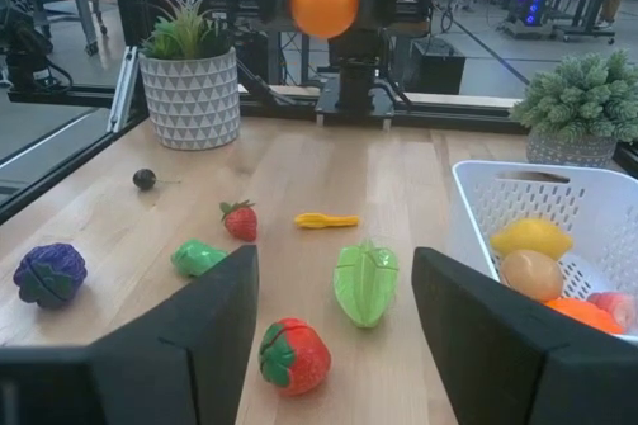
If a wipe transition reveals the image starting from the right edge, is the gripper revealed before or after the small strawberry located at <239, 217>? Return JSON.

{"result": "before"}

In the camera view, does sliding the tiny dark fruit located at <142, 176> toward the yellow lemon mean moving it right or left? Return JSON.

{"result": "right"}

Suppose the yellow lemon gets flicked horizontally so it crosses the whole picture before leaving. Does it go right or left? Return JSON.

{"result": "left"}

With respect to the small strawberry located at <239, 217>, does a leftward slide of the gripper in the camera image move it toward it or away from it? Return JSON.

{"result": "toward it"}

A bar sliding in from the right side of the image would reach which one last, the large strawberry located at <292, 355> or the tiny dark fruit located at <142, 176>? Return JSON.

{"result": "the tiny dark fruit"}

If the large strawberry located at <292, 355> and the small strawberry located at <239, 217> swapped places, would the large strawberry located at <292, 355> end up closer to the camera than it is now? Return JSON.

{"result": "no"}

